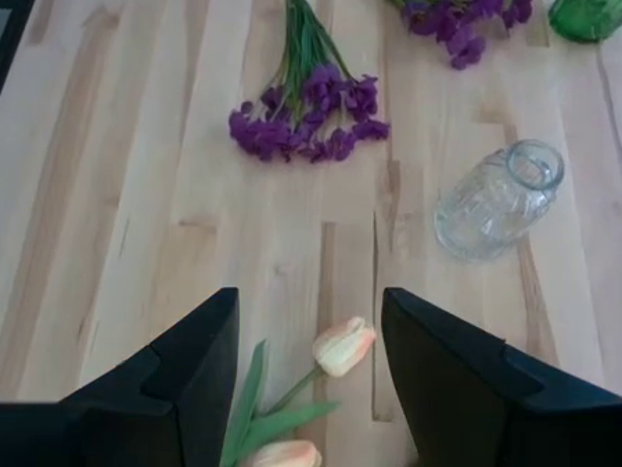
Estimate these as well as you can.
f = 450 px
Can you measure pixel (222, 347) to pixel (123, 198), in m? 0.339m or so.
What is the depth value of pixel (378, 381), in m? Pixel (378, 381) sits about 0.342m away.
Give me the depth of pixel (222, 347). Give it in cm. Maybe 8.1cm.
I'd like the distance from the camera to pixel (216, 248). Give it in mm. Approximately 372mm.
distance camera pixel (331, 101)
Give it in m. Roughly 0.416m from the viewpoint.
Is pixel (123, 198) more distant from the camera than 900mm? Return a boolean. False
